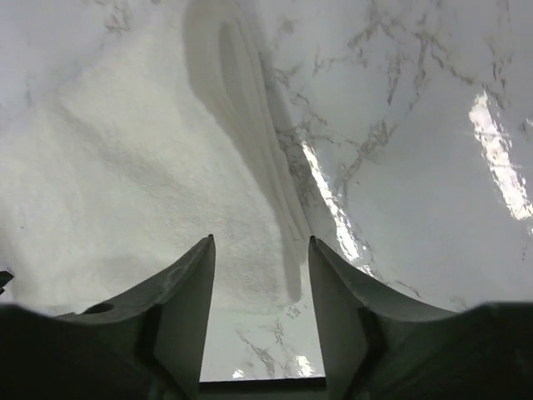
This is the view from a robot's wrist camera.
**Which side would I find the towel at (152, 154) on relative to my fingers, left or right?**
Left!

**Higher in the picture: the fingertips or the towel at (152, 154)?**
The towel at (152, 154) is higher in the picture.

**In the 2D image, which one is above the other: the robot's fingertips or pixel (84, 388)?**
The robot's fingertips appear above pixel (84, 388) in the 2D image.

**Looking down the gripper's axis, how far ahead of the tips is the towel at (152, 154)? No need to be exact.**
That'd be 10 cm.

